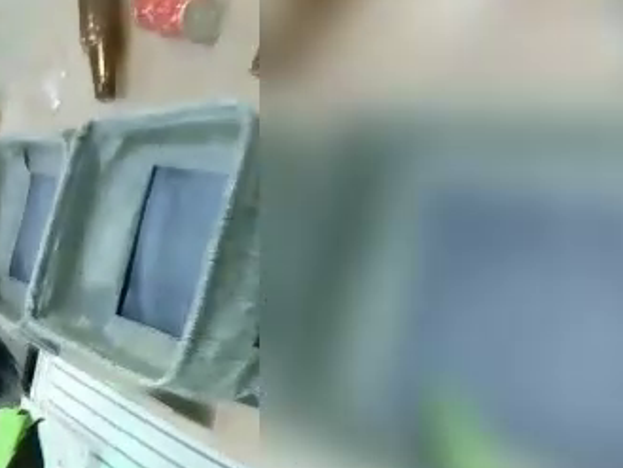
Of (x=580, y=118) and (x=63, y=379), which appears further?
(x=63, y=379)

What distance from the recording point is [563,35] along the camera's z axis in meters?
0.434

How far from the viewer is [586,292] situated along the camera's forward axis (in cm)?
38.9

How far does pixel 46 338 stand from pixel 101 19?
0.406 m

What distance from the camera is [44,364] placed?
1.082 m

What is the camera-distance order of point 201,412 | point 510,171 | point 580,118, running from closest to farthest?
point 580,118 → point 510,171 → point 201,412

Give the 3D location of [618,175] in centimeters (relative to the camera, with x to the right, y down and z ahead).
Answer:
(18.5, -3.4, 38.3)

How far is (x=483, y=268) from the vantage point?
436 mm

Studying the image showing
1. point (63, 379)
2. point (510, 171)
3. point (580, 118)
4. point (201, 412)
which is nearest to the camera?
point (580, 118)

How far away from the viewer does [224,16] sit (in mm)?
686

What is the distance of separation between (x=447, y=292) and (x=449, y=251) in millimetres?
28

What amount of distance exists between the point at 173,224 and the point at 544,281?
14.92 inches

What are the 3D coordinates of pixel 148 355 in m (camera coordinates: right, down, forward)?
(-0.146, 0.110, 0.601)

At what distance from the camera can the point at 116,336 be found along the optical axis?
2.137 feet

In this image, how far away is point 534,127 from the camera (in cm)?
37.5

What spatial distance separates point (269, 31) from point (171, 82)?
15.1cm

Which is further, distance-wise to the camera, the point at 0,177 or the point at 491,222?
the point at 0,177

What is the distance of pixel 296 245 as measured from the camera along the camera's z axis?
431 millimetres

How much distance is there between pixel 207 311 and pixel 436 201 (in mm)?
174

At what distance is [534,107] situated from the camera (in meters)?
0.350

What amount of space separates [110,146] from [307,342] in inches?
13.97

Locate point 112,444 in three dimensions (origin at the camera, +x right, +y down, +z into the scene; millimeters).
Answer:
(-273, 297, 902)
